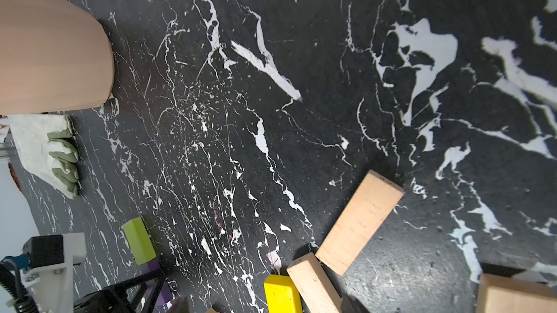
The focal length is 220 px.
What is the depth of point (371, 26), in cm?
14.3
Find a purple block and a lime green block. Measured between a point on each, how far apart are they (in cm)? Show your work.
Purple block: pixel (165, 296), depth ≈ 30.9 cm
Lime green block: pixel (135, 230), depth ≈ 30.9 cm
Difference across the image ≈ 9.6 cm
Depth difference = 30.9 - 30.9 = 0.0 cm
Distance = sqrt(difference across the image^2 + depth difference^2) = sqrt(9.6^2 + 0.0^2) = 9.6 cm
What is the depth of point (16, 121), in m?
0.45
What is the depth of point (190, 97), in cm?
23.3
